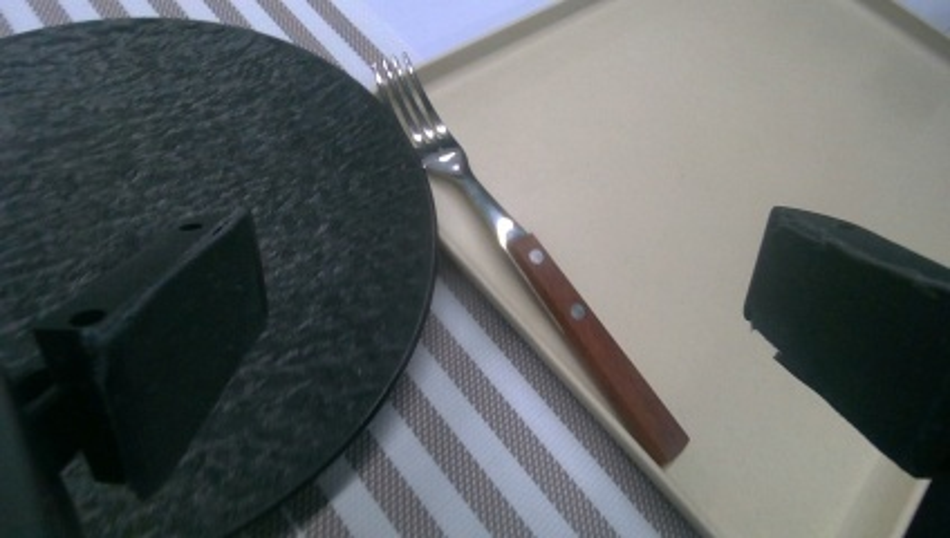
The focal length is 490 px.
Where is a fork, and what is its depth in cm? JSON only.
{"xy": [648, 420], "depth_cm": 17.6}
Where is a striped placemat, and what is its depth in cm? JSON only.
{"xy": [482, 458], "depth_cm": 17.1}
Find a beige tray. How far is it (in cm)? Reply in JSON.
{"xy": [664, 117], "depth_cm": 26.5}
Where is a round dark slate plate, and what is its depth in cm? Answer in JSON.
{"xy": [175, 117], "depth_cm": 19.8}
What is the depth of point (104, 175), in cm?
18.4
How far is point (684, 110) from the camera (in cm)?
27.1
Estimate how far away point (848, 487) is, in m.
0.19
